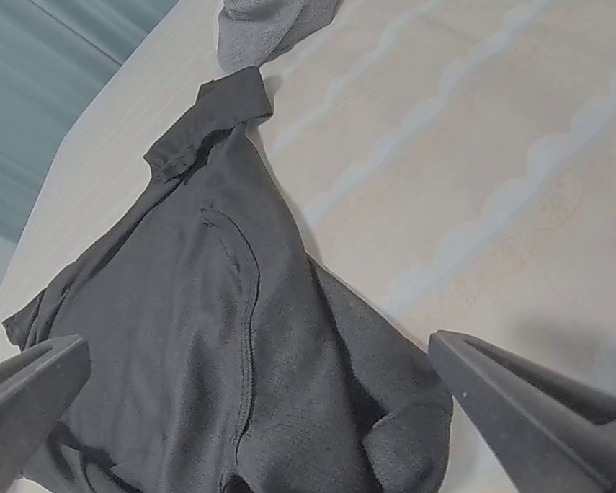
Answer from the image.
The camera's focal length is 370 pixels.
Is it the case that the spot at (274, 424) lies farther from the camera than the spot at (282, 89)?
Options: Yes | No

No

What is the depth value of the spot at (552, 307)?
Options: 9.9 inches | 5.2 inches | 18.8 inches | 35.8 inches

5.2 inches

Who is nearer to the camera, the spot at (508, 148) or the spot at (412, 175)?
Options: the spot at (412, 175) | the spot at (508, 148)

the spot at (508, 148)

